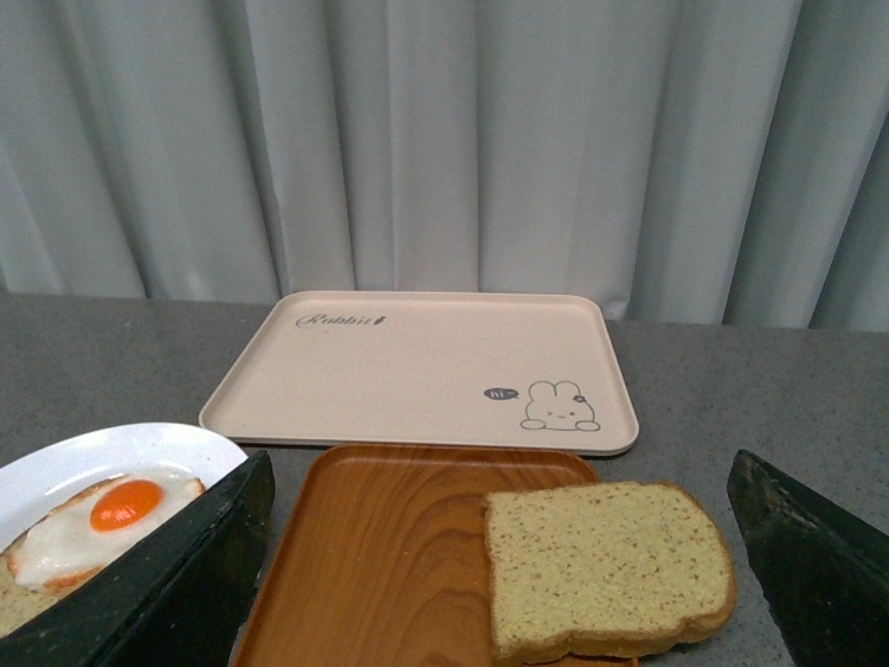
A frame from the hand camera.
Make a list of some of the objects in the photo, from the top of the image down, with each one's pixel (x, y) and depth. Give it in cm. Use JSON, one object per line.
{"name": "beige rectangular tray", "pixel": [322, 367], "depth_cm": 56.4}
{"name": "white plate", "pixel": [40, 481], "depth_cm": 41.4}
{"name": "fried egg", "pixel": [79, 537], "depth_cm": 35.1}
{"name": "brown wooden tray", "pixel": [381, 559], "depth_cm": 36.8}
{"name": "bread slice", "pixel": [613, 569], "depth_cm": 32.5}

